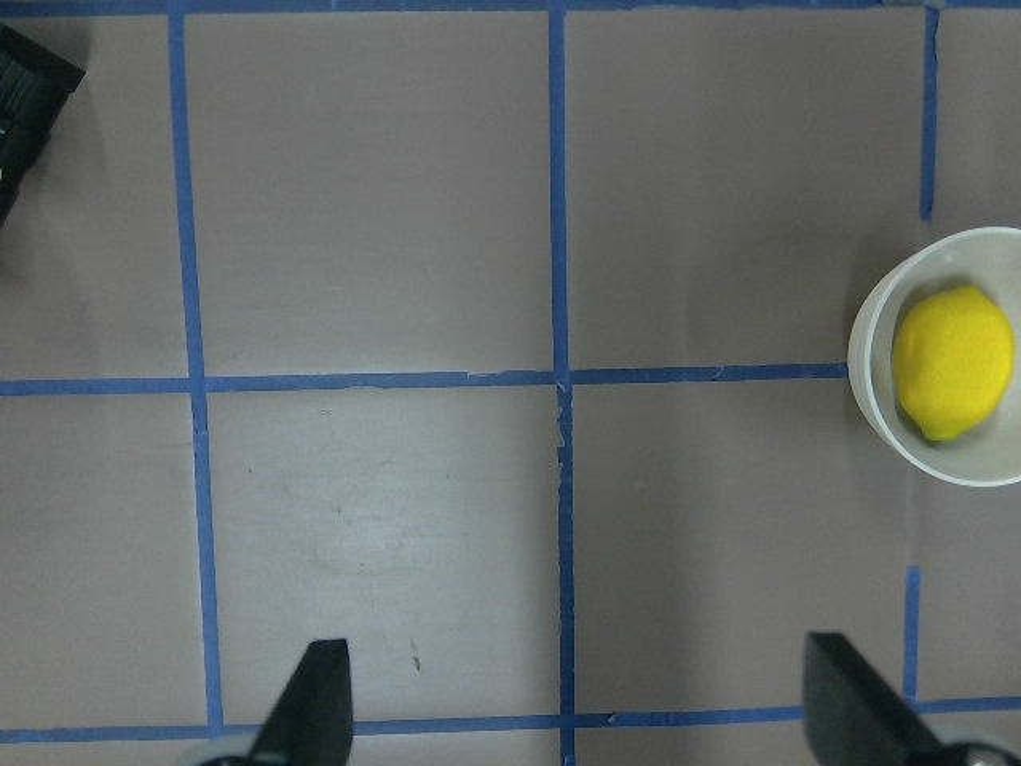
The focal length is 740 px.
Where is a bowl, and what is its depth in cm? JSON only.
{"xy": [977, 256], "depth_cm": 45.4}
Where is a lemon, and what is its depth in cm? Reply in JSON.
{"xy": [954, 335], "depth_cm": 44.3}
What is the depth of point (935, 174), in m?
0.488
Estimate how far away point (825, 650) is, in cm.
13.6
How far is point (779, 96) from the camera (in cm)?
47.9
